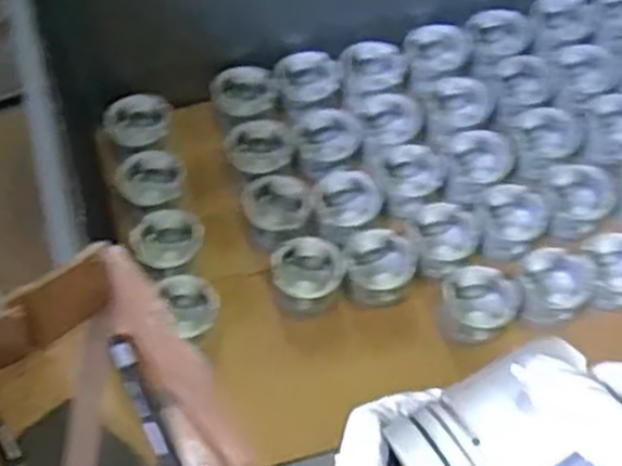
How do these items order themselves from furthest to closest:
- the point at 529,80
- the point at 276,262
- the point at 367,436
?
the point at 529,80 > the point at 276,262 > the point at 367,436

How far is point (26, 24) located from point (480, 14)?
0.76 metres

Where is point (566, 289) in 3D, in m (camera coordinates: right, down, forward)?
(0.334, 0.075, 1.121)

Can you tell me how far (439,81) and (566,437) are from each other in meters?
0.99

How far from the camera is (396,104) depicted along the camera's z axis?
4.128 ft

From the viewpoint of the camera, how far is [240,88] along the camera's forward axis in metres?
1.26

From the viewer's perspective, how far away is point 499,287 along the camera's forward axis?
44.13 inches

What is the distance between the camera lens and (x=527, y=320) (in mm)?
1132

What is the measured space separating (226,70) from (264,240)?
279 mm

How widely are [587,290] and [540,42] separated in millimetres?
424

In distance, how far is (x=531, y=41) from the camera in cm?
131.8

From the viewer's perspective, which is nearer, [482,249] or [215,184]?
[482,249]

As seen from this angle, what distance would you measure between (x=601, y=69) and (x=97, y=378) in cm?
98.6

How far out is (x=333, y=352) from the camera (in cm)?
114.2

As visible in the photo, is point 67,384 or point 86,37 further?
point 86,37

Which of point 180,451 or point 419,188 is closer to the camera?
point 180,451

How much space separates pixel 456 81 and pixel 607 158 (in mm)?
245

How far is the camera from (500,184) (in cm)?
120.0

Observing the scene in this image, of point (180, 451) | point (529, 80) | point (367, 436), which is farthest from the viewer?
point (529, 80)

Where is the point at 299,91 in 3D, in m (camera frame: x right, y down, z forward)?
(-0.019, -0.217, 1.264)

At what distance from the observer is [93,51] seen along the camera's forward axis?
1169 mm

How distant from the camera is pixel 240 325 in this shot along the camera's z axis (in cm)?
114.3

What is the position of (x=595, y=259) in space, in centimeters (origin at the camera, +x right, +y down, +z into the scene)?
(38.1, 3.6, 115.0)
